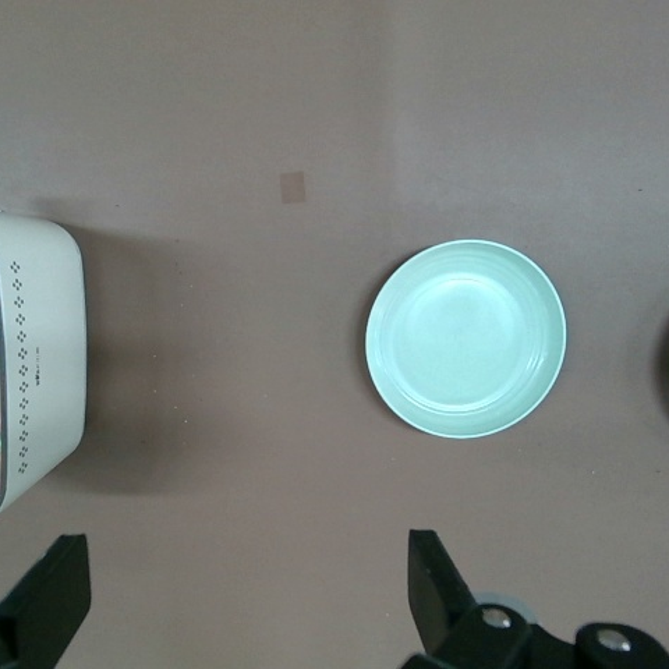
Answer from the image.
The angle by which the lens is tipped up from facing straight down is 8°.
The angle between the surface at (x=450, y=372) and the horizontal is 2°.
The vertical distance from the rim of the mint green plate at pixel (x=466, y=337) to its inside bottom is 12 millimeters.
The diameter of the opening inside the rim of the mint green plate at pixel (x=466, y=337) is 183 millimeters.
